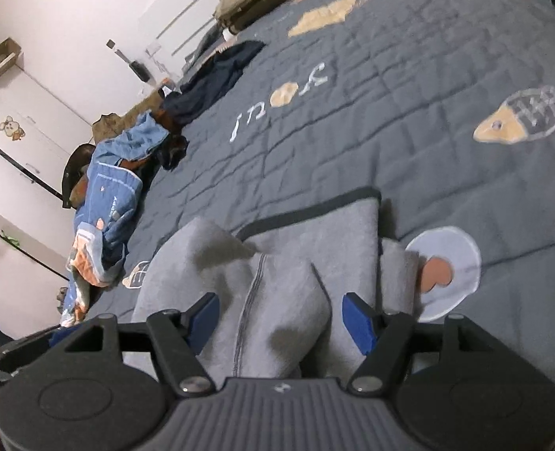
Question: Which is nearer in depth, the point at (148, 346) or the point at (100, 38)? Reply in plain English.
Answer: Weighing the point at (148, 346) against the point at (100, 38) for camera distance, the nearer is the point at (148, 346).

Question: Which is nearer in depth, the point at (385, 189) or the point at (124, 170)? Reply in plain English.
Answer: Weighing the point at (385, 189) against the point at (124, 170) for camera distance, the nearer is the point at (385, 189).

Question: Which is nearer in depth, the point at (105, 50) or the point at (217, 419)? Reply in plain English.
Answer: Weighing the point at (105, 50) against the point at (217, 419) for camera distance, the nearer is the point at (217, 419).

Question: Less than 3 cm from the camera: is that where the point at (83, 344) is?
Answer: no

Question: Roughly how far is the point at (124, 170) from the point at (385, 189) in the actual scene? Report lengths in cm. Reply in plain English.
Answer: The point at (124, 170) and the point at (385, 189) sit about 66.2 cm from each other.

